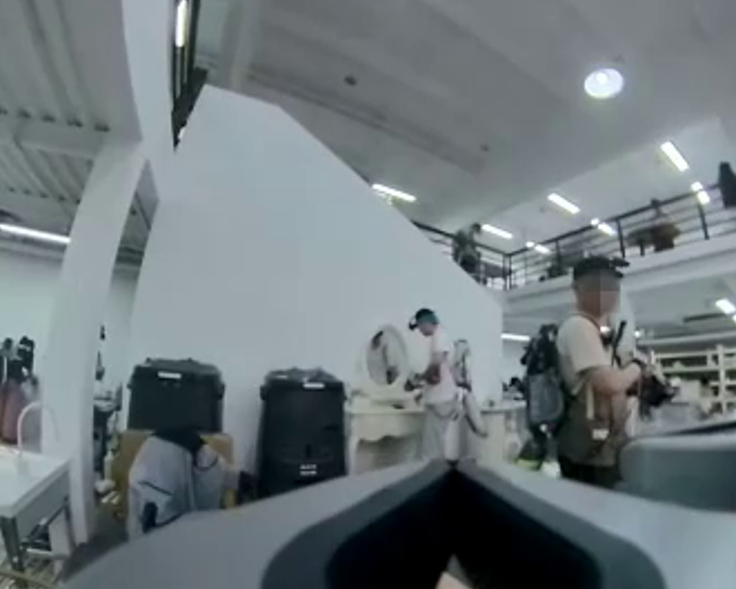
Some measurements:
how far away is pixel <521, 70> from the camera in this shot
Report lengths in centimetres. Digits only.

438.2

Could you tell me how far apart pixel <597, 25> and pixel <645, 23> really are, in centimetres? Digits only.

71.4

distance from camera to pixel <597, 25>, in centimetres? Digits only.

319.5

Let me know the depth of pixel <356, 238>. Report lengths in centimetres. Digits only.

336.4

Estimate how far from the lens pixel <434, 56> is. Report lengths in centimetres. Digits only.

459.5

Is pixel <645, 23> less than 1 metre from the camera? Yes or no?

no

